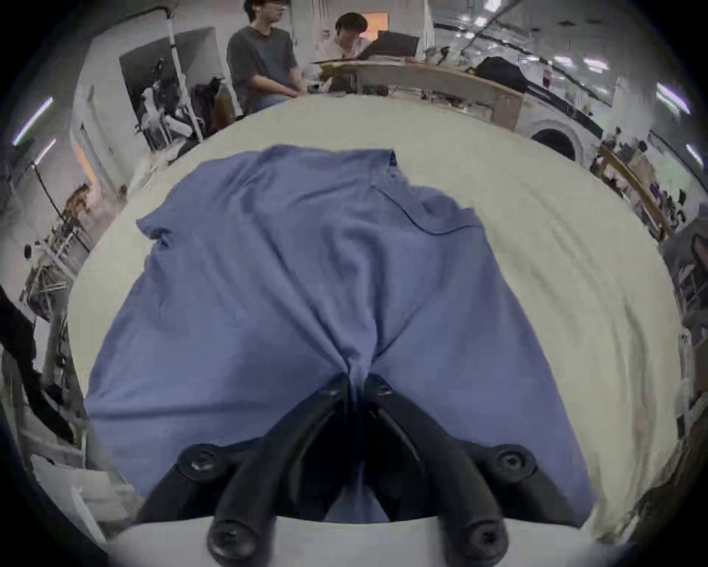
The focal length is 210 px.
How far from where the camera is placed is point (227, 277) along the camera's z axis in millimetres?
137

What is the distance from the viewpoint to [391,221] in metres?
0.154

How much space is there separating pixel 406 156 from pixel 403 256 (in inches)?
7.50

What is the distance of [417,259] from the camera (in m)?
0.137

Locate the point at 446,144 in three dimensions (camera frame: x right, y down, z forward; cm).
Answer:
(15.5, -23.6, 28.2)

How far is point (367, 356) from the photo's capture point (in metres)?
0.106

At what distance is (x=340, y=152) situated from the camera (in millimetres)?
225

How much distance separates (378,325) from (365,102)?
702 millimetres

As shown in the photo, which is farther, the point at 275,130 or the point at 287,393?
the point at 275,130

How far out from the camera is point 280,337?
0.379ft

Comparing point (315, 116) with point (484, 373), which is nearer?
point (484, 373)

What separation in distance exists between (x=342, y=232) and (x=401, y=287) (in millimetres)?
57

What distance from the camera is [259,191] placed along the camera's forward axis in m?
0.187

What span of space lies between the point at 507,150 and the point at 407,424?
535mm

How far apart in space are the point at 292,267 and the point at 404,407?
10.7 cm

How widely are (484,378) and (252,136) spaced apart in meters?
0.514

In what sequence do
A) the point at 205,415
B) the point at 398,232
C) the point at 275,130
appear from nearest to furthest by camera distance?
the point at 205,415, the point at 398,232, the point at 275,130

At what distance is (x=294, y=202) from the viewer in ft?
0.564

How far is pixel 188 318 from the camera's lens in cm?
12.5

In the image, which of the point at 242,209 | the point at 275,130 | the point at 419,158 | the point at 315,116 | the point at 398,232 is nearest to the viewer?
the point at 398,232

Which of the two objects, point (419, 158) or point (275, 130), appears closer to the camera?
point (419, 158)

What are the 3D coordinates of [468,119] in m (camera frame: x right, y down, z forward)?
(0.354, -0.510, 0.456)

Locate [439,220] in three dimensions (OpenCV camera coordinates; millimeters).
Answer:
(69, -51, 156)
